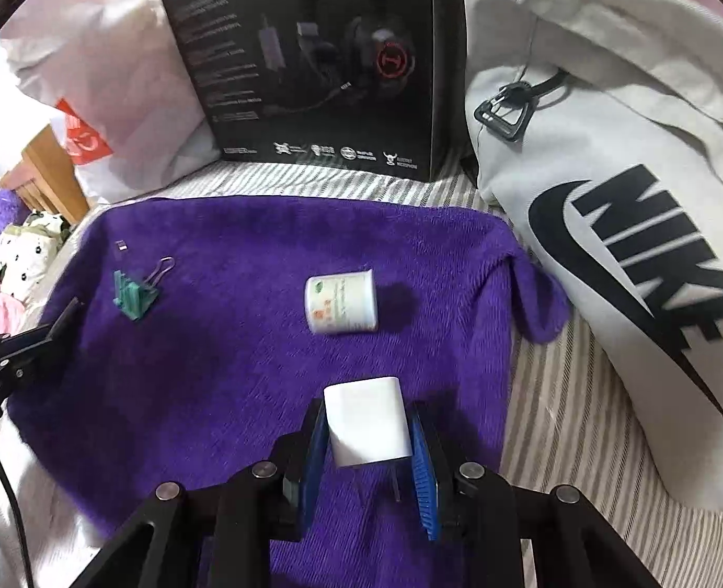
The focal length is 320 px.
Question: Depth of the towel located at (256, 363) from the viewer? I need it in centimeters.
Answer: 16.0 centimeters

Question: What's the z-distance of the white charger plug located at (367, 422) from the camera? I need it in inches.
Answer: 3.8 inches

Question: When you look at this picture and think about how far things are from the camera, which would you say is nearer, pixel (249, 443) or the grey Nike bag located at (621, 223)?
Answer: the grey Nike bag located at (621, 223)

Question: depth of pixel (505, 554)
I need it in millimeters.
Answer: 42 millimeters

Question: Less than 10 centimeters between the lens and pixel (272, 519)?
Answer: yes

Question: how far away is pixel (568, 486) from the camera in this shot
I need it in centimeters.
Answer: 5.8 centimeters

